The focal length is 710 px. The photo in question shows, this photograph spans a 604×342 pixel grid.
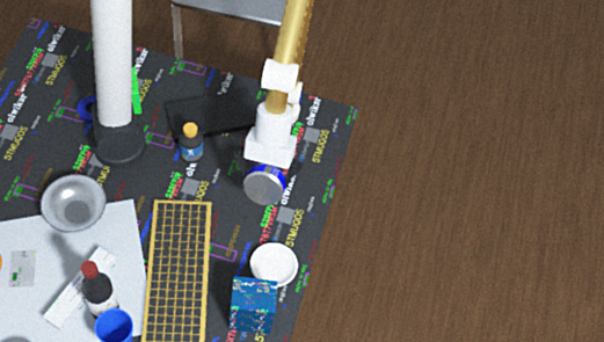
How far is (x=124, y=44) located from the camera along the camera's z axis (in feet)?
4.318

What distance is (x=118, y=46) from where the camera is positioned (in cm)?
130.9

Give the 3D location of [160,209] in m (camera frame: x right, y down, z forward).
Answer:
(-0.318, 0.086, 1.570)

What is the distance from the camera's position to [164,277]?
148.8cm

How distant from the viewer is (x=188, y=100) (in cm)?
171.9

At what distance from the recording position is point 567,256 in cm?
255.1

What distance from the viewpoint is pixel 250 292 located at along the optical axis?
4.481ft

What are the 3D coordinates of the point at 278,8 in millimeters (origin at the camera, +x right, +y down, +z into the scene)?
(-79, -535, 2372)

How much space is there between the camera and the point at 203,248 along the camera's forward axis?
5.027ft

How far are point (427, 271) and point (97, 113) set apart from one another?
135.3 centimetres

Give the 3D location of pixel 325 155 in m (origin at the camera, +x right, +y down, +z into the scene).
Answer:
(0.054, -0.035, 1.708)

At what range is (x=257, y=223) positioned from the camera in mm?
1598

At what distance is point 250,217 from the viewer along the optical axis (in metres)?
1.603
